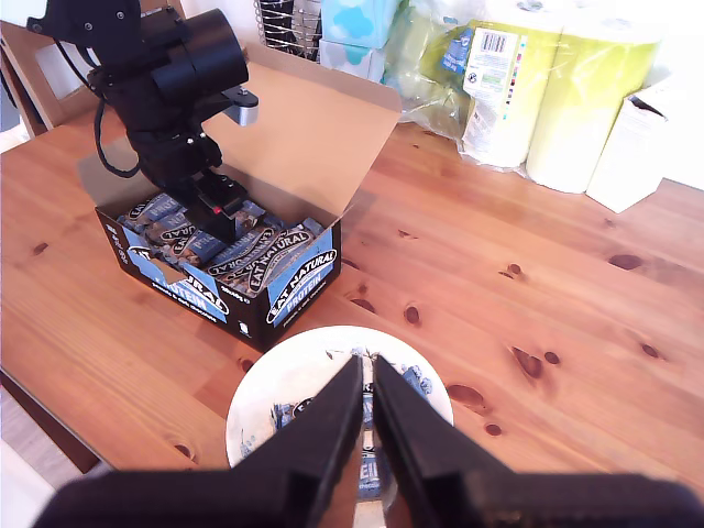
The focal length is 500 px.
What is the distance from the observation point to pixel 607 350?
0.530 meters

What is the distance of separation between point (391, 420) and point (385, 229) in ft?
1.894

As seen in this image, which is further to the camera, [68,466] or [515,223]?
[68,466]

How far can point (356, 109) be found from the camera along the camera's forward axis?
0.581 metres

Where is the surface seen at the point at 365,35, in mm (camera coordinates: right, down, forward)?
(10, -356, 770)

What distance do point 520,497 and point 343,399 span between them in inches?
2.09

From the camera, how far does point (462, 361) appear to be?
518mm

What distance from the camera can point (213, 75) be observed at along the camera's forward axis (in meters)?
0.405

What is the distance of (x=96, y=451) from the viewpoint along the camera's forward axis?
44.5 cm

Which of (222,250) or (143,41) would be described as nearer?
(143,41)

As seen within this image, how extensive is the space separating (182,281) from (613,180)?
0.569m

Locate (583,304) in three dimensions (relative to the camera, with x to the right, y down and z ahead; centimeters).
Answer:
(25.8, 4.3, 57.6)

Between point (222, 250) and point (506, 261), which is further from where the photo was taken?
point (506, 261)

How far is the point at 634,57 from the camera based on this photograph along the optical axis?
0.591 metres

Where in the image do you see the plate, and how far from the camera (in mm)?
(276, 385), 471 mm

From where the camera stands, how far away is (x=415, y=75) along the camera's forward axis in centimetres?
79.4

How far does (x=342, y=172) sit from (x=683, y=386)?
0.415 metres

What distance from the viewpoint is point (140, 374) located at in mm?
503
